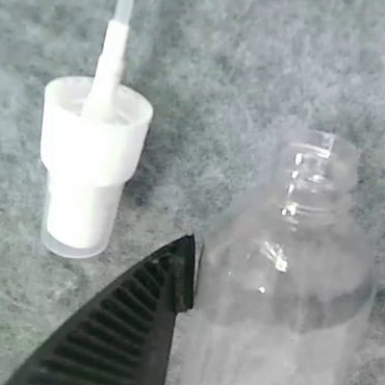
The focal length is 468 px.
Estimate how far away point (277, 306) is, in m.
0.14
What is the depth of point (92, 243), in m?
0.12
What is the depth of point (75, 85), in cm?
10.8
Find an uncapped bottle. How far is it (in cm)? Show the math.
Pixel: (289, 273)
Endpoints: (199, 270), (372, 301)
Span in the image = √((372 − 199)² + (301 − 270)²) = 176 px
Physical span ≈ 5.4 cm
Distance from the camera = focal length × physical span / span in the image = 468 × 5.4 / 176 = 14.4 cm
